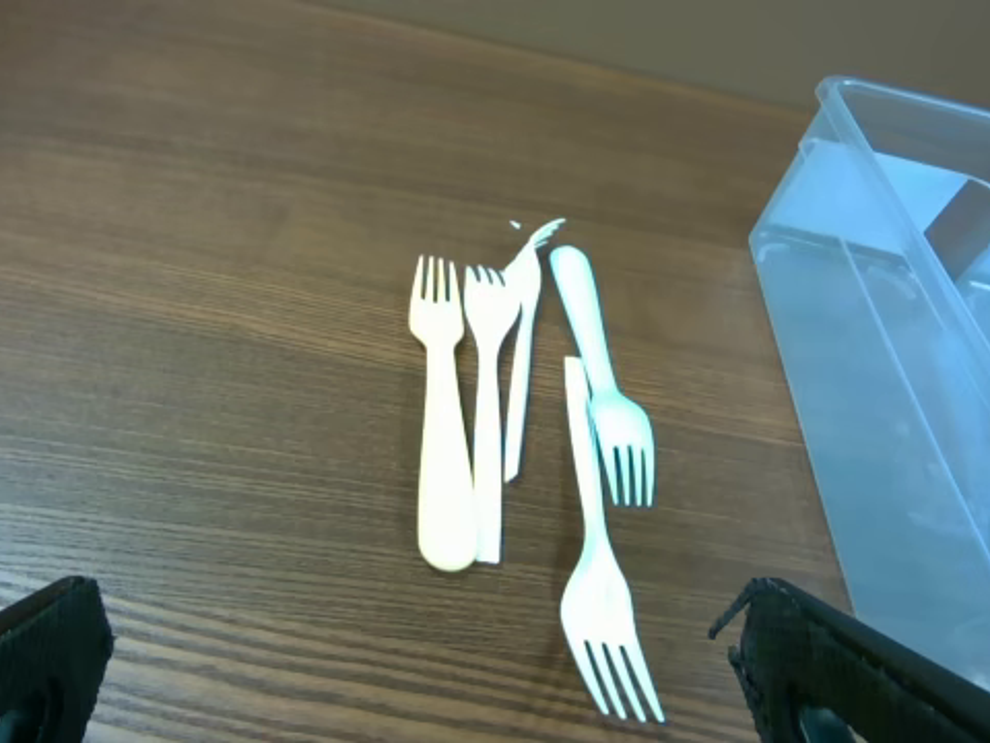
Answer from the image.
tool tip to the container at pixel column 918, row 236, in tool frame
19.1cm to the right, 0.7cm up, 18.4cm forward
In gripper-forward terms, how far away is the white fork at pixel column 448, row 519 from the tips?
12.7cm
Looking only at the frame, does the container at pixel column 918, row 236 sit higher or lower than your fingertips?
higher
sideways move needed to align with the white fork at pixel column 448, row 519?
0.8cm to the right
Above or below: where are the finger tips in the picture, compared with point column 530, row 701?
above
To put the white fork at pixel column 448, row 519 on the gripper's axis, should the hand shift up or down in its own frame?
down
